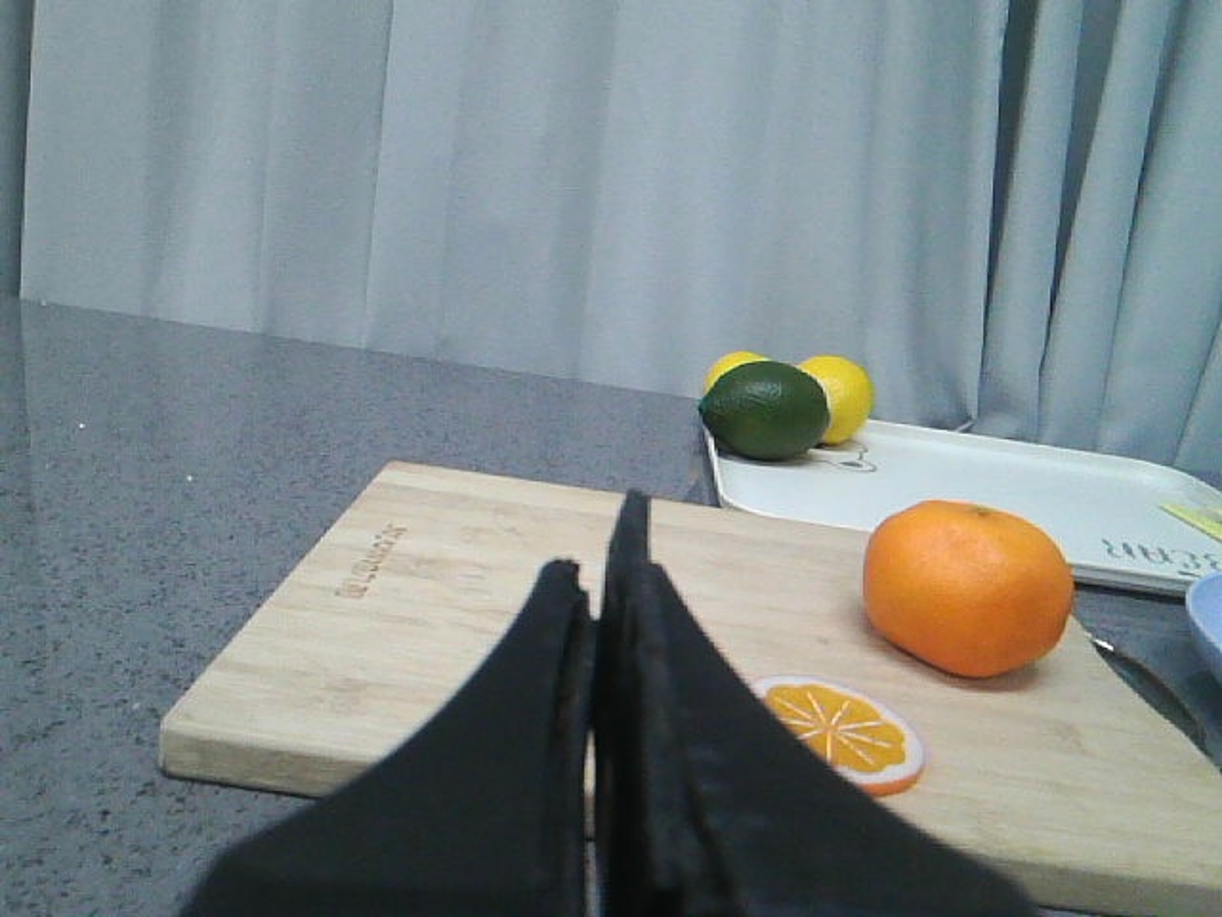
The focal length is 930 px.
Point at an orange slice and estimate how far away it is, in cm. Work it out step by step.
Pixel: (842, 725)
Edge pixels: (789, 677), (915, 783)
Size in the image = √((915 - 789)² + (783 - 677)²) = 165 px
Actual size ≈ 5.6 cm
Depth = focal length × actual size / size in the image = 930 × 5.6 / 165 = 31.6 cm
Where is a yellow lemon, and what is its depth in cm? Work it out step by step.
Pixel: (846, 383)
Edge pixels: (829, 355), (854, 433)
Size in the image = √((854 - 829)² + (433 - 355)²) = 82 px
Actual size ≈ 6.0 cm
Depth = focal length × actual size / size in the image = 930 × 6.0 / 82 = 68.0 cm
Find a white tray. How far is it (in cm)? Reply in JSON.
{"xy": [1096, 501], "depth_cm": 65.1}
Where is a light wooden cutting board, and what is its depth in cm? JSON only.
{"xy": [1058, 778], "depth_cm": 29.5}
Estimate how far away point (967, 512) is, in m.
0.36
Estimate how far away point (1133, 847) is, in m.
0.27
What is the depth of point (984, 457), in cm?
72.6
